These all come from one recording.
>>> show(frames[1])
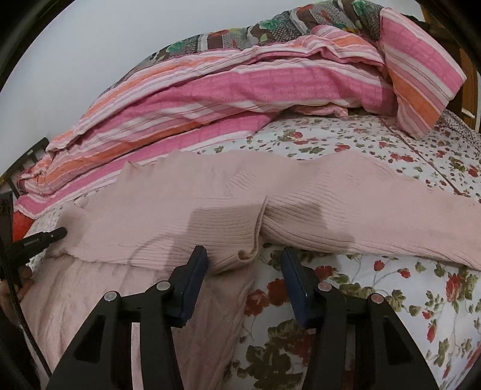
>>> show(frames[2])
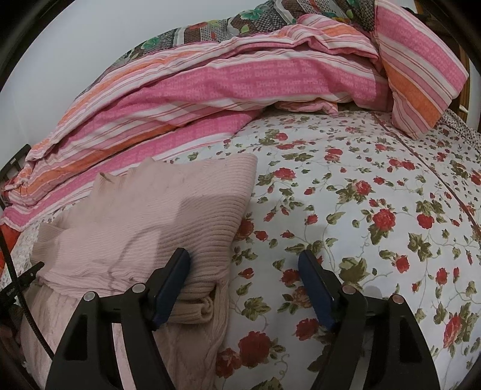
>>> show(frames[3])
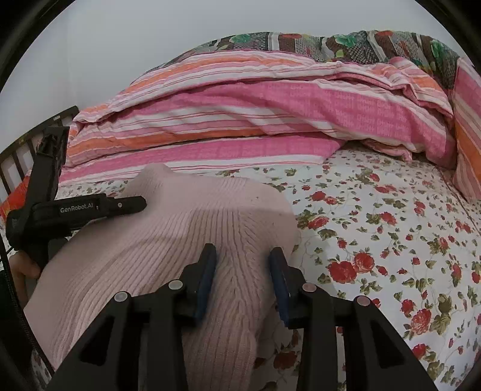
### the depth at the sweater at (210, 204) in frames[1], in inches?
6.6 inches

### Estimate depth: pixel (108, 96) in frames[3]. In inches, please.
22.4 inches

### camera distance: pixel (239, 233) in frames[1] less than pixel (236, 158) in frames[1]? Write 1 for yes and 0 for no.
1

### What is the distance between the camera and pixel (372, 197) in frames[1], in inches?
4.9 inches

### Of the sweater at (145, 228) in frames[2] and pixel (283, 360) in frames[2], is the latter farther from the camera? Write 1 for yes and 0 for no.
0

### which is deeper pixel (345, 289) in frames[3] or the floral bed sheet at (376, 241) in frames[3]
The floral bed sheet at (376, 241) in frames[3]

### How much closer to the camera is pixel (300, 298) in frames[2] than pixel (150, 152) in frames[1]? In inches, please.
10.6 inches

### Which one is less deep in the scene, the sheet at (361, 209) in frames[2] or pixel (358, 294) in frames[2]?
Pixel (358, 294) in frames[2]

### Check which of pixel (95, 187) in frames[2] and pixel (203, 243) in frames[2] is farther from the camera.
Pixel (95, 187) in frames[2]

